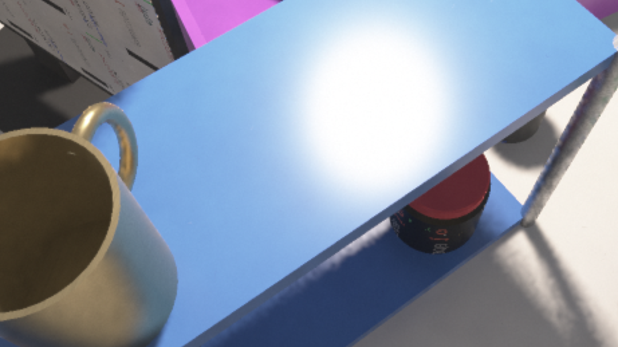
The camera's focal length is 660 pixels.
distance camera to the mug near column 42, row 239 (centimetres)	36.8
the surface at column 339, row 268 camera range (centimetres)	64.6
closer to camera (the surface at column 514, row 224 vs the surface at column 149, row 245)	surface at column 149, row 245
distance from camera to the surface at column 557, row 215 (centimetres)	67.5
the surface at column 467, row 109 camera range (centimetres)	40.4
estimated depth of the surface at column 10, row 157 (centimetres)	30.7
